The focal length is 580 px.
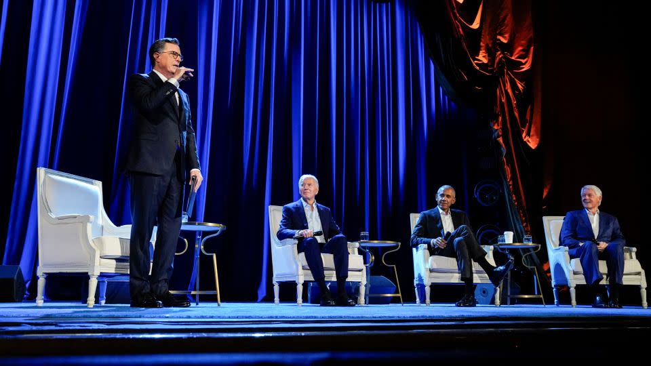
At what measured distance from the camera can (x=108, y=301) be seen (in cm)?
442

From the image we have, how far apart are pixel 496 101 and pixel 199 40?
3057mm

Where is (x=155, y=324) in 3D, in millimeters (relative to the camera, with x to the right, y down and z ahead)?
(-483, 404, 1648)

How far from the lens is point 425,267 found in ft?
15.6

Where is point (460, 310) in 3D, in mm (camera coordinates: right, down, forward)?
(780, 733, 3346)

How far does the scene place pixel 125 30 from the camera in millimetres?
5234

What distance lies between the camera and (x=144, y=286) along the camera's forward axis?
2.86 m

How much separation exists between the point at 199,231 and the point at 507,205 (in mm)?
3294

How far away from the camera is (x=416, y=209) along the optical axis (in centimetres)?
621

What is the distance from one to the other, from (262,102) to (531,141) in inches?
112

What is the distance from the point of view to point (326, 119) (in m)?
5.95

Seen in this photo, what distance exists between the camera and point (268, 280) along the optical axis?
5445 millimetres

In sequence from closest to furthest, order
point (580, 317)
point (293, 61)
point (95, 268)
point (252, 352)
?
point (252, 352) → point (580, 317) → point (95, 268) → point (293, 61)

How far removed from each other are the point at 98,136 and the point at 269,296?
2.10 meters

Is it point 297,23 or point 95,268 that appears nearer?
point 95,268

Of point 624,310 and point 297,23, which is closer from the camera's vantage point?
point 624,310

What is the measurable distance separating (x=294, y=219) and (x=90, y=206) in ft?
4.81

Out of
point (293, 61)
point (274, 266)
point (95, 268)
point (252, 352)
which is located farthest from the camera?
point (293, 61)

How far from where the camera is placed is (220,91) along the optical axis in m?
5.53

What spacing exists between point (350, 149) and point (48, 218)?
3.21 metres

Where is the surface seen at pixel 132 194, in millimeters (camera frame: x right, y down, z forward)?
(-949, 55, 2854)

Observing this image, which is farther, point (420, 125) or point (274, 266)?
point (420, 125)

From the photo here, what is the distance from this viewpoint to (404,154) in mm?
6254
